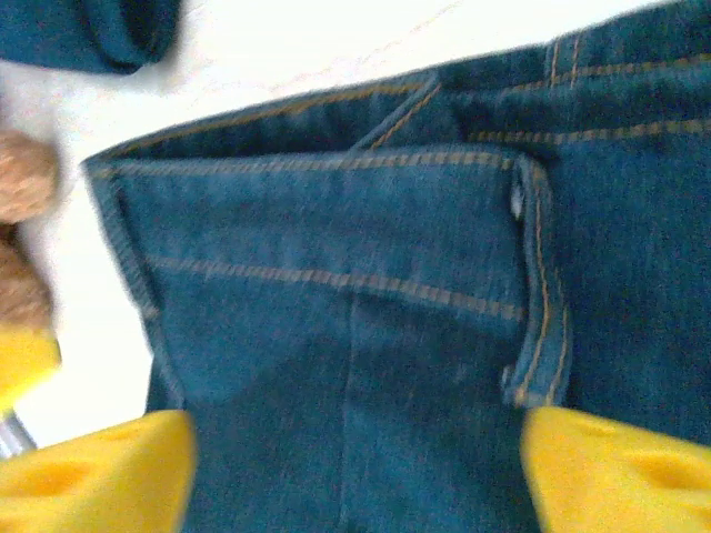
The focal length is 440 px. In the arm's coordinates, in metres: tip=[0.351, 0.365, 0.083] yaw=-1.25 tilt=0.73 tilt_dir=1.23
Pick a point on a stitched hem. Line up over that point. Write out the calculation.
Stitched hem: at (420, 291)
Spot straight below the gripper: (428, 390)
Offset right in the image: about -0.002 m
Offset up in the image: about 0.027 m
Image right, in the arm's axes = (cos(yaw), sin(yaw)) = (cos(-1.25), sin(-1.25)) = (0.315, -0.949)
Image up, in the arm's axes = (-sin(yaw), cos(yaw)) = (0.949, 0.315)
Move = offset right * image right + offset up * image up = -0.002 * (0.315, -0.949) + 0.027 * (0.949, 0.315) = (0.025, 0.010) m
Target = tip + move = (0.351, 0.365) + (0.025, 0.010) = (0.376, 0.375) m
Length of the move = sqrt(0.025^2 + 0.010^2) = 0.027 m
Already lined up (within 0.02 m)? 0.027 >= 0.02, so no
